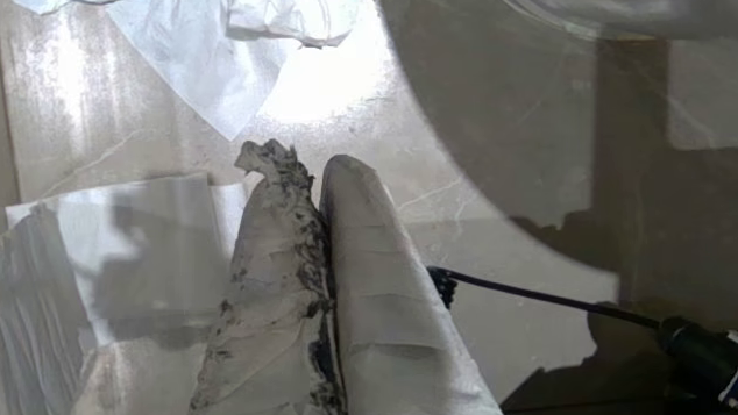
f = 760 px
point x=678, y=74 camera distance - 63.7 cm
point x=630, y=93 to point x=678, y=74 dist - 4.0 cm
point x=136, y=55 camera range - 56.4 cm
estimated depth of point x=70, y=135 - 56.0 cm
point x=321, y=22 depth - 55.3 cm
